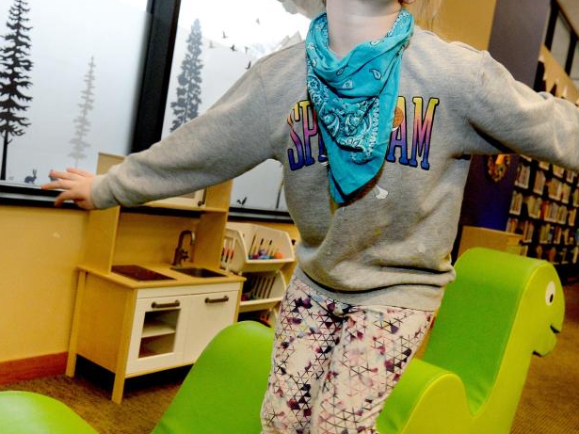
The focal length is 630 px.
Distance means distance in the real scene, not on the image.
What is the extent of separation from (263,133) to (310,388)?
475 mm

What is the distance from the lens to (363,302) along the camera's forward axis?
1124 millimetres

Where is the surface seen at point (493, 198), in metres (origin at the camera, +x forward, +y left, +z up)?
(6.01, -1.95, 0.17)

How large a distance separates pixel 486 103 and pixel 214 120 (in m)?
0.49

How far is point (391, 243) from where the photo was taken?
3.66 ft

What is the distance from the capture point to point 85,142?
3.36 metres

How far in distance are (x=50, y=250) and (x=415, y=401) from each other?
2.08m

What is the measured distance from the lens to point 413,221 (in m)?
1.12

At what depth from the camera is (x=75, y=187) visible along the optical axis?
4.16 feet

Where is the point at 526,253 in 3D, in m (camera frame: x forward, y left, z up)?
(8.80, -3.34, -0.52)

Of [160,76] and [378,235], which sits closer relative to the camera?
[378,235]

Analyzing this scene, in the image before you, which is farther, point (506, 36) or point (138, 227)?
point (506, 36)

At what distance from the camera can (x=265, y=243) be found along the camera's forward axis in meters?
4.25

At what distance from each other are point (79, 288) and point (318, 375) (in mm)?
2392

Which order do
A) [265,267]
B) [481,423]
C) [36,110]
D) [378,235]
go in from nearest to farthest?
[378,235]
[481,423]
[36,110]
[265,267]

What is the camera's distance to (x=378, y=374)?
109 cm

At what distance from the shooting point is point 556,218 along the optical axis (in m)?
10.1

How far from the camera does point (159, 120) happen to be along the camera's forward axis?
3.61 m

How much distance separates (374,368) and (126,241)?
2.64 meters

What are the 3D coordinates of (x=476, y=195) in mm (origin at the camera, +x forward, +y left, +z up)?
(5648, -1681, 188)

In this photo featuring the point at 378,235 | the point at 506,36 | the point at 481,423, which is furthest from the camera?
the point at 506,36

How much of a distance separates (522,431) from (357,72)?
297 cm
